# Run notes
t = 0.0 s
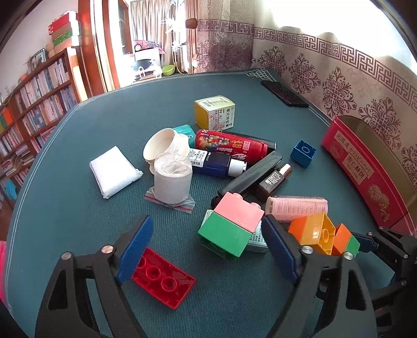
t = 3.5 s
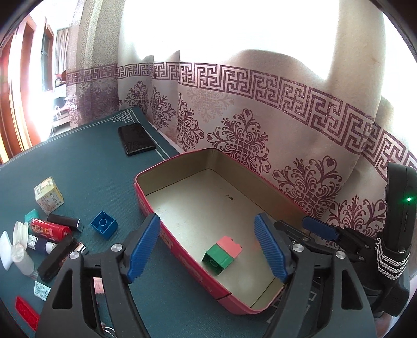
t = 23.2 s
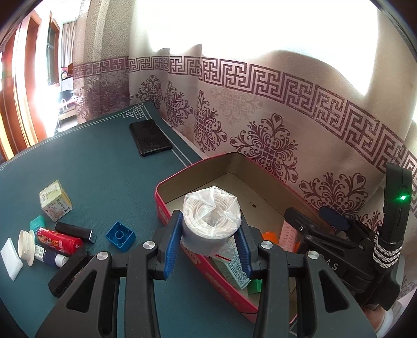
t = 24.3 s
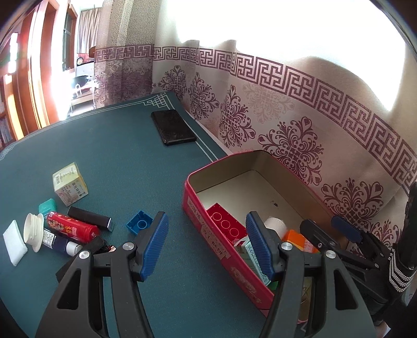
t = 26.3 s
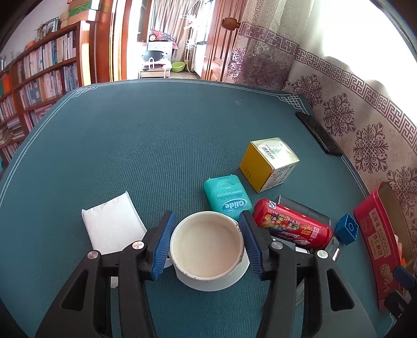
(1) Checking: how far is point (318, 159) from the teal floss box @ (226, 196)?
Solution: 9.2in.
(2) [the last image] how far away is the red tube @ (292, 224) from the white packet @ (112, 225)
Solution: 6.2in.
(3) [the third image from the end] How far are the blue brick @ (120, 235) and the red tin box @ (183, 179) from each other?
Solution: 5.0in.
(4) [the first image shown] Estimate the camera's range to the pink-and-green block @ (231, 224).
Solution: 4.1in.
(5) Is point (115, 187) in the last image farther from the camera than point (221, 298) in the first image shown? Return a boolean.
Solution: True
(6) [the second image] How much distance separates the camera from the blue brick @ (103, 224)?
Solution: 7.8in.
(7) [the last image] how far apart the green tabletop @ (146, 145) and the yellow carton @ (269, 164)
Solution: 6.1in.
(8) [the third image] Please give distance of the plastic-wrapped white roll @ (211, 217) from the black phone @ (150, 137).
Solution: 13.7in.
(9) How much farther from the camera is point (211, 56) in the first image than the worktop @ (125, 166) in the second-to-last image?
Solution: 7.2in.
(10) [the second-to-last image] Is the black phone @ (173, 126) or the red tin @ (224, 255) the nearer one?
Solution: The red tin.
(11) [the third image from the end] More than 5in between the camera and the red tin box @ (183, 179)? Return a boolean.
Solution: True
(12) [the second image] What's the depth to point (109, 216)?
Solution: 8.0in.
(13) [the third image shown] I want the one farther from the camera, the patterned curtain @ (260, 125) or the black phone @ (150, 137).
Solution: The black phone.
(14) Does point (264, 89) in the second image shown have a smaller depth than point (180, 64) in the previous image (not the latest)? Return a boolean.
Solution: True
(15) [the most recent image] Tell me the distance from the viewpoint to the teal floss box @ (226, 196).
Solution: 6.0in.
